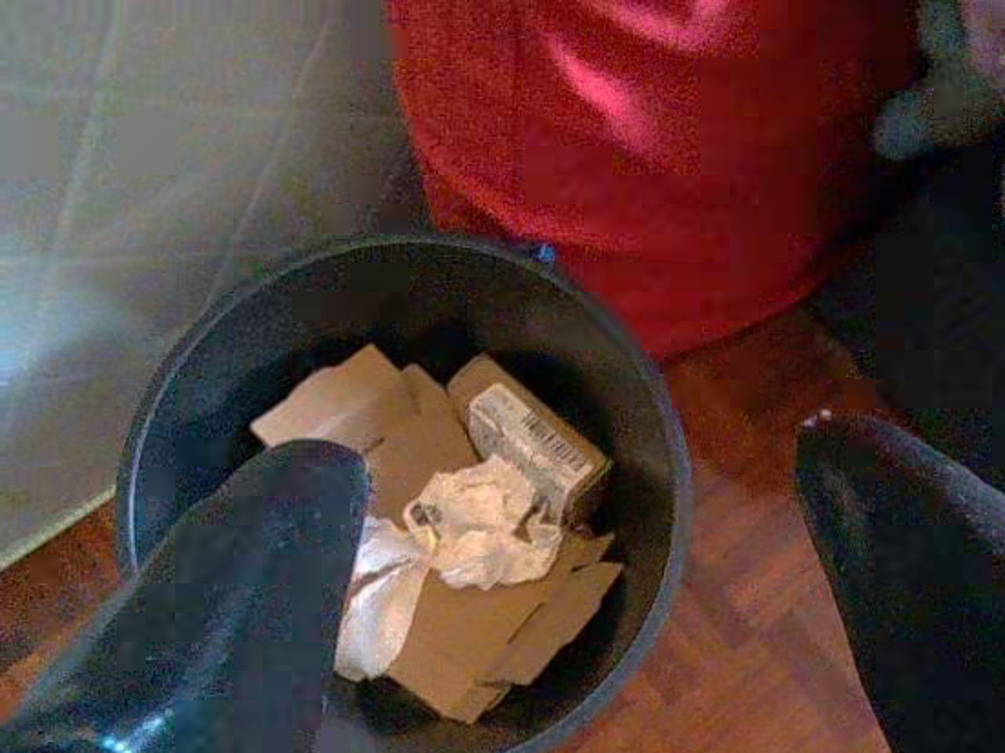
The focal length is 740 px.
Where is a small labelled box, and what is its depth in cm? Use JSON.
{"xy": [533, 443], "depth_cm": 51.5}
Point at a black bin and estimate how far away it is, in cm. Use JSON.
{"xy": [404, 509], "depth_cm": 51.2}
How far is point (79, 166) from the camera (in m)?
0.358
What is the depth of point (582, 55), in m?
0.309
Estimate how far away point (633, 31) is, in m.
0.301
